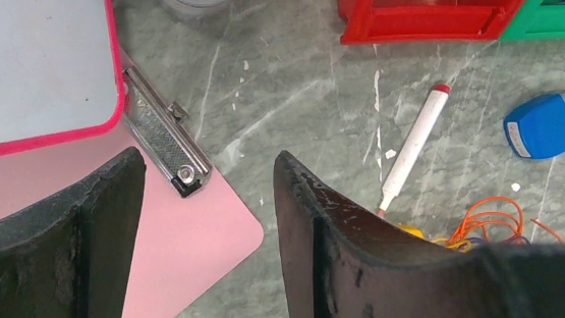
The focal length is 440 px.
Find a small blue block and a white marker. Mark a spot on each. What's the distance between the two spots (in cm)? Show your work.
Small blue block: pixel (543, 126), depth ≈ 33.2 cm
White marker: pixel (435, 102), depth ≈ 33.0 cm
Difference across the image ≈ 8.6 cm
Depth difference = 33.2 - 33.0 = 0.2 cm
Distance = √(difference across the image² + depth difference²) = √(8.6² + 0.2²) = 8.6 cm
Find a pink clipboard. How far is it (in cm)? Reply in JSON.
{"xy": [199, 231], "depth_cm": 30.5}
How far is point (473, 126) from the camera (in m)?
0.34
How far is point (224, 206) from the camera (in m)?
0.31
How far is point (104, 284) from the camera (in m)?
0.10
